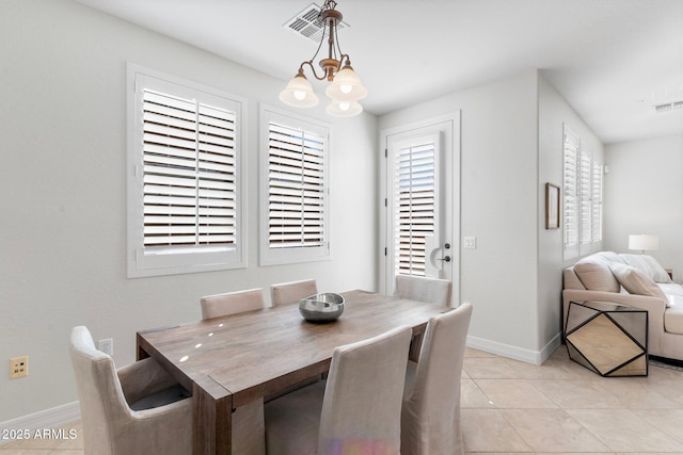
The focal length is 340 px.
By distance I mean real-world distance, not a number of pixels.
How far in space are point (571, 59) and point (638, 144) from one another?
13.0 feet

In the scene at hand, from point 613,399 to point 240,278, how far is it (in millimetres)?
3021

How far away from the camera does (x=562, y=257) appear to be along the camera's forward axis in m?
3.71

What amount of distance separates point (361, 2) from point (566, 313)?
11.5 feet

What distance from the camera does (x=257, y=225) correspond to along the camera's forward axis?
10.1 ft

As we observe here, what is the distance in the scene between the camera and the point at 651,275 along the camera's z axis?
4375mm

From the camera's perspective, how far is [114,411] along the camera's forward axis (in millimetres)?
1068

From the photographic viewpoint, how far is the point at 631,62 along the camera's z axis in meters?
2.91

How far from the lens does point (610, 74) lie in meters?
3.13

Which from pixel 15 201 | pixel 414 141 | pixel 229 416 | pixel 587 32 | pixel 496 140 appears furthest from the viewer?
pixel 414 141

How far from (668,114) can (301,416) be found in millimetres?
5604

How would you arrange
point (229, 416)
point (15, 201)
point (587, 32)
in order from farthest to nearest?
point (587, 32), point (15, 201), point (229, 416)

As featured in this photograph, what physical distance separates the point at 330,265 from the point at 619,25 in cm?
312

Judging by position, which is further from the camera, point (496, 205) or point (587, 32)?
point (496, 205)

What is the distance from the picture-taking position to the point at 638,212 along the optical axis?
552 centimetres

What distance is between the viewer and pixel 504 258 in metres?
3.25

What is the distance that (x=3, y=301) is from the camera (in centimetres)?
193

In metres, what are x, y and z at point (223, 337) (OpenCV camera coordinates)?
(-0.56, 0.52, 1.60)

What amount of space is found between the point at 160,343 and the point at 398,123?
3.52 meters

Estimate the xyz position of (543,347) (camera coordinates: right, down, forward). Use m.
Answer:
(1.90, 1.13, 3.15)

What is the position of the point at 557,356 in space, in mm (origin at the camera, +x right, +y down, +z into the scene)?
(2092, 1250, 3250)

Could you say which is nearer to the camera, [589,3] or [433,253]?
[589,3]

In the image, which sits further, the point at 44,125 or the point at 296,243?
the point at 296,243
